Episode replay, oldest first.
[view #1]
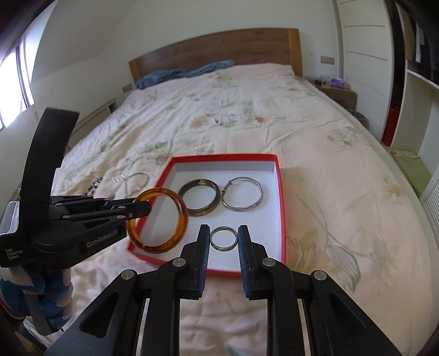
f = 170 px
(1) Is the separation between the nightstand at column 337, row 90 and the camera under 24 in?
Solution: no
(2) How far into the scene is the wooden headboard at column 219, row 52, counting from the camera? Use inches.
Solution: 50.2 in
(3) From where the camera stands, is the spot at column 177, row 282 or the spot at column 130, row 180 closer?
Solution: the spot at column 177, row 282
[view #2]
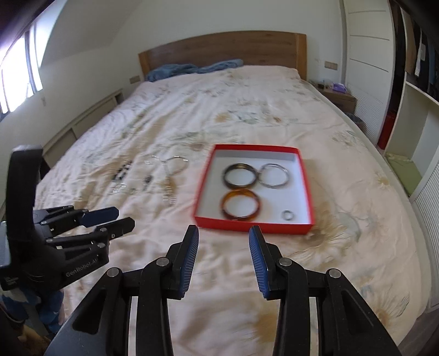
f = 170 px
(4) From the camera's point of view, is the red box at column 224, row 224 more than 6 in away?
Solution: yes
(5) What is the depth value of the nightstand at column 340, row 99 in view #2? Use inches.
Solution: 47.3 in
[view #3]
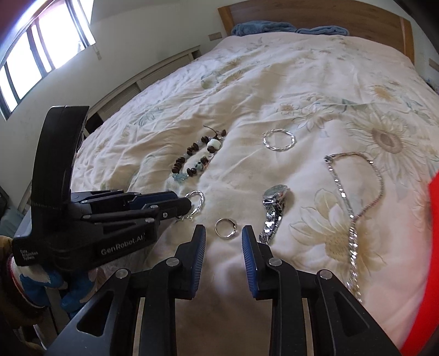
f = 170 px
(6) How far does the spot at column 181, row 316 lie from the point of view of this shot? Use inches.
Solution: 3.9 in
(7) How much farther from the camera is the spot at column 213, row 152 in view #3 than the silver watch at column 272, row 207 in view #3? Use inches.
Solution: 2.5 in
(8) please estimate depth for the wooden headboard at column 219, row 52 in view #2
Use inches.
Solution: 52.6 in
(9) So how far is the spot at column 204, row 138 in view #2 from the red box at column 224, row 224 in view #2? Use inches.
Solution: 12.5 in
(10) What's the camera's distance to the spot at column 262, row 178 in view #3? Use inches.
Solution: 6.6 in
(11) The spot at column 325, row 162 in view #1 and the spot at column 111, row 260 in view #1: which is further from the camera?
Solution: the spot at column 325, row 162 in view #1
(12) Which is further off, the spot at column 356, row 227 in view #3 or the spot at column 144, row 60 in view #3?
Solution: the spot at column 144, row 60 in view #3
